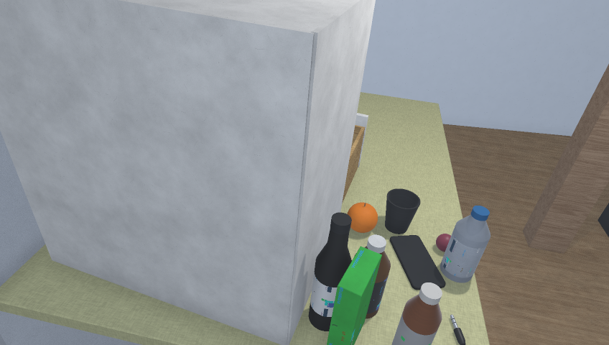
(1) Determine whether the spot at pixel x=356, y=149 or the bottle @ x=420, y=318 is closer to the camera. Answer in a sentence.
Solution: Between the bottle @ x=420, y=318 and the spot at pixel x=356, y=149, the nearer to the camera turns out to be the bottle @ x=420, y=318.
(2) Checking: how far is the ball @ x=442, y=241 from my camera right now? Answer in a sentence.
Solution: The depth of the ball @ x=442, y=241 is 85.5cm.
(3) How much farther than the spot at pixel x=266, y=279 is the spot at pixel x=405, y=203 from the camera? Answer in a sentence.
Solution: The front-to-back separation from the spot at pixel x=266, y=279 back to the spot at pixel x=405, y=203 is 33.9cm.
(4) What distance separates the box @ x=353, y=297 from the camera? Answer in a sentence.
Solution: The depth at the box @ x=353, y=297 is 55.4cm.
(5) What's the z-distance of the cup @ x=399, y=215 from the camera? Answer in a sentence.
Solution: In this image, the depth of the cup @ x=399, y=215 is roughly 87.1cm.
